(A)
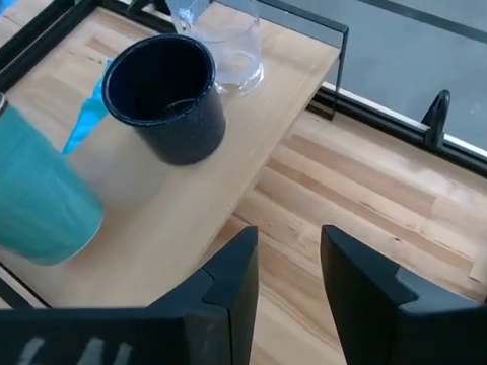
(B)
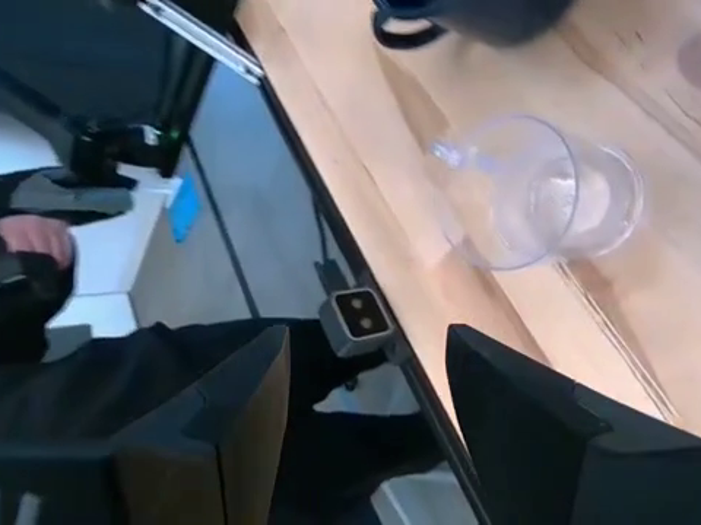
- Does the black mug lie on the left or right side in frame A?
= left
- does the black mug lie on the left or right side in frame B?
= right
